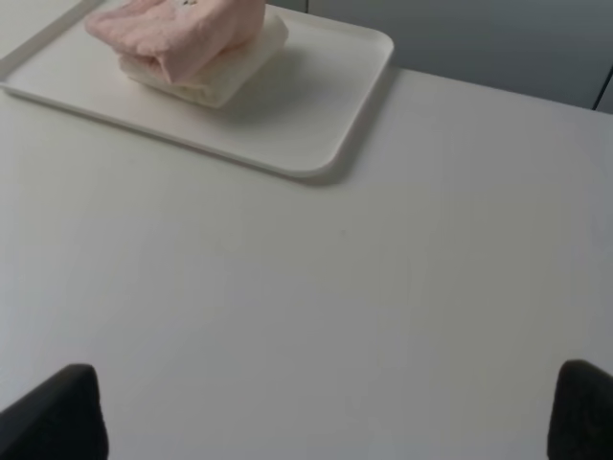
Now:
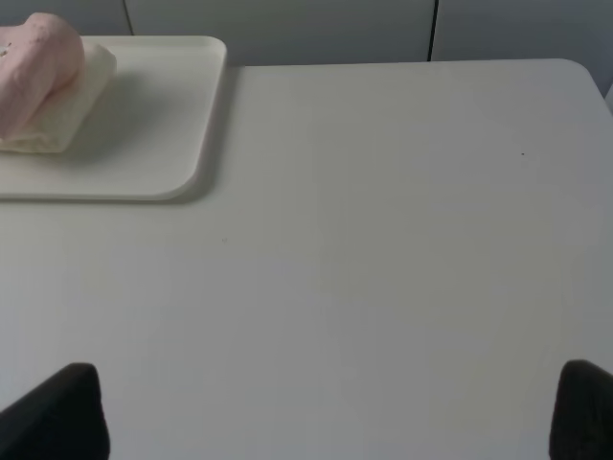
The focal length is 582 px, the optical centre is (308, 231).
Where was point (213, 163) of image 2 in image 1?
[352, 155]
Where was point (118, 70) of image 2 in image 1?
[287, 43]
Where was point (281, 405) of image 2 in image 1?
[357, 408]
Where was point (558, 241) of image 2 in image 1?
out of view
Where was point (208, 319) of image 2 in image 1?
[309, 302]
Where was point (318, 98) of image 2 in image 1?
[472, 119]
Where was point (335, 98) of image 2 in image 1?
[490, 124]
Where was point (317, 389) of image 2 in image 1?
[396, 405]
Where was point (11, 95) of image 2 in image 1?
[190, 43]
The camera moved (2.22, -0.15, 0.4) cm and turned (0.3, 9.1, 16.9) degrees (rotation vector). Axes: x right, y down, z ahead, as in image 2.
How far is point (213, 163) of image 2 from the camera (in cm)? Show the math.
In image 1: (352, 155)
Lens distortion: small
With the camera's turn undone = (352, 155) rotated by (-0.3, -9.1, -16.9) degrees = (237, 162)
Shift in x = 237 - 213 = 24 px
Pixels from centre = 237 - 308 = -71 px
Depth = (focal length × move right - pixels from centre × move ahead) / shift = (582 × 2.22 - (-71) × 0.4) / 24 = (1292.04 - (-28.4)) / 24 = 1320.44 / 24 = 55.0 cm
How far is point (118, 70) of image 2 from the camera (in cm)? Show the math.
In image 1: (287, 43)
Lens distortion: small
With the camera's turn undone = (287, 43) rotated by (-0.3, -9.1, -16.9) degrees = (139, 70)
Shift in x = 139 - 118 = 21 px
Pixels from centre = 139 - 308 = -169 px
Depth = (focal length × move right - pixels from centre × move ahead) / shift = (582 × 2.22 - (-169) × 0.4) / 21 = (1292.04 - (-67.6)) / 21 = 1359.64 / 21 = 64.7 cm
